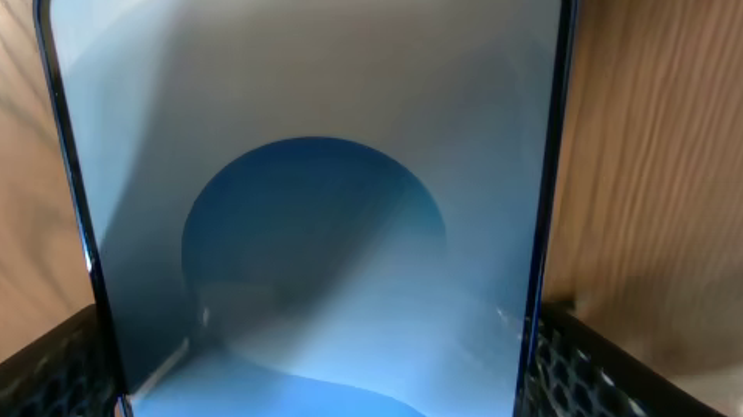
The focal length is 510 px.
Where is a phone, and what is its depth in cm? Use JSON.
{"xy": [307, 81], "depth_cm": 7.2}
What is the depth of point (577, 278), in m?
0.341
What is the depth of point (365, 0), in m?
0.068
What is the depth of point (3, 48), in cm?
19.2
